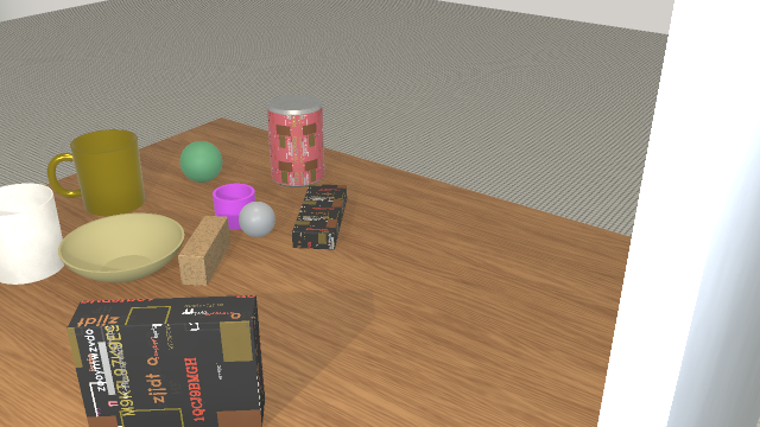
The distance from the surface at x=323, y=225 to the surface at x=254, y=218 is 8.0 cm.
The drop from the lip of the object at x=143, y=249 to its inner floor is 3.4 cm.
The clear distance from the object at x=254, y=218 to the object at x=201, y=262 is 1.5 cm.
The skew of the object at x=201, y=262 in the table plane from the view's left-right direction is 84°.
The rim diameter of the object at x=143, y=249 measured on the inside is 12.6 cm.
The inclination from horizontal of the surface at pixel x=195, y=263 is 90°.
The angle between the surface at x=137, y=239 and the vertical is 52°.
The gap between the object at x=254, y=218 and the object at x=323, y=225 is 2.5 cm.
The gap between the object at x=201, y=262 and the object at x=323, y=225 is 7.5 cm.
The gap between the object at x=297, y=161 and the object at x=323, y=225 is 3.4 cm.
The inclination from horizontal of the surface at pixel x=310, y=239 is 89°.
